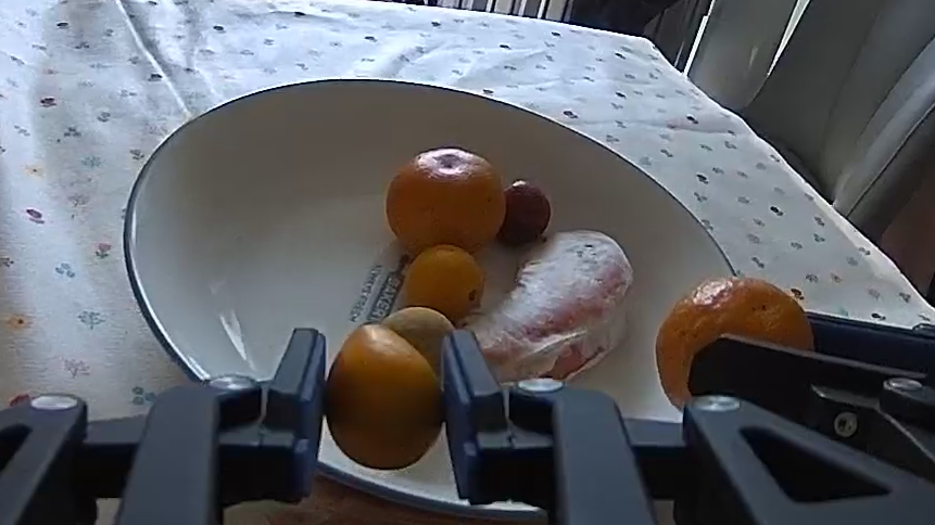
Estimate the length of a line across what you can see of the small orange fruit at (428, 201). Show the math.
True span ≈ 4.3 cm
Edges: (385, 204), (504, 197)
Span in the image = √((504 - 385)² + (204 - 197)²) = 119 px
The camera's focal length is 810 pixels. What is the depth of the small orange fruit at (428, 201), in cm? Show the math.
Distance from the camera = focal length × true span / span in the image = 810 × 4.3 / 119 = 29.3 cm
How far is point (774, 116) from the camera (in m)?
1.23
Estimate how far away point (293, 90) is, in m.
0.32
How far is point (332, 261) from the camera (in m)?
0.29
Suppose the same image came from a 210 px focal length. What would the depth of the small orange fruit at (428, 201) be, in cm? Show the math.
Distance from the camera = focal length × true span / span in the image = 210 × 4.3 / 119 = 7.6 cm
